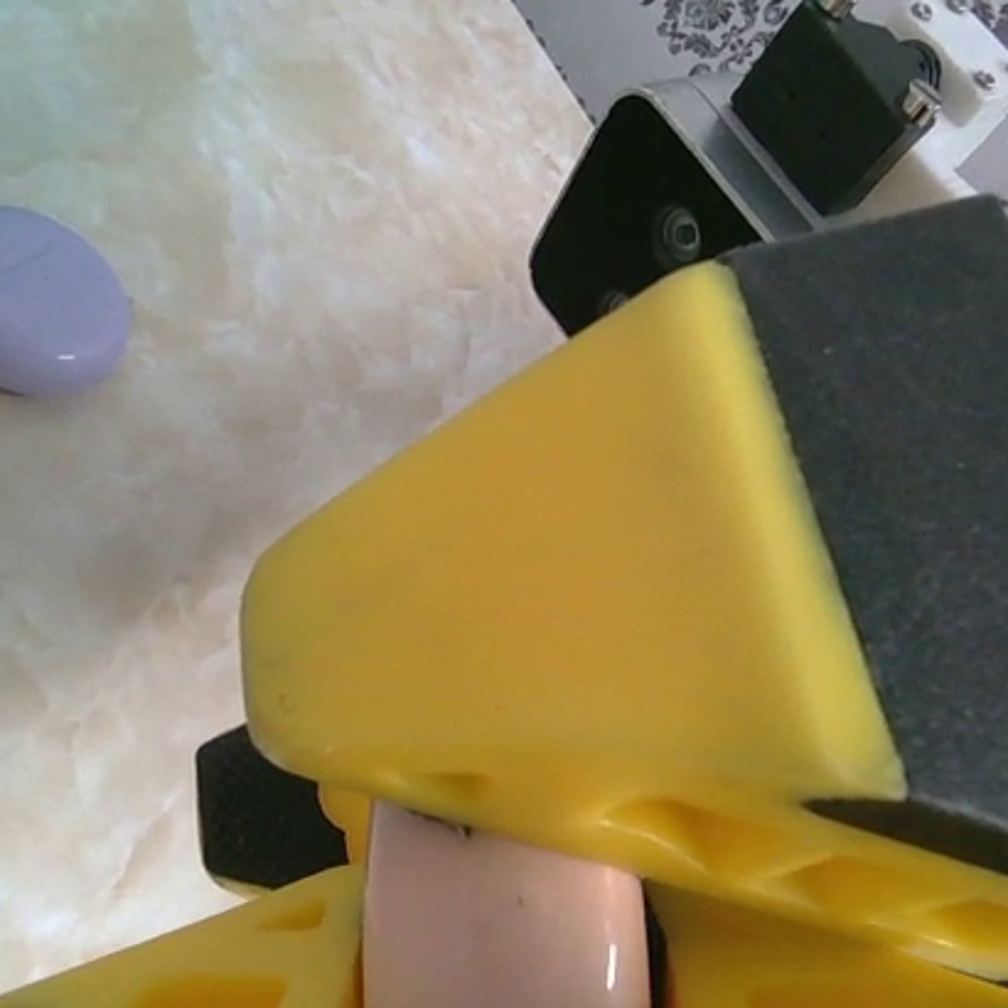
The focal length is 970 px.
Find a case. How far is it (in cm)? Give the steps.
Location: (505, 979)
Edge pixels: (365, 976), (647, 976)
Apparent size = 647 - 365 = 282 px
Real size ~ 2.0 cm
Distance = focal length * real size / apparent size = 970 * 2.0 / 282 = 6.9 cm
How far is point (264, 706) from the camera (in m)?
0.065
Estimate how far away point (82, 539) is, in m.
0.240
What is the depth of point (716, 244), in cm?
13.2
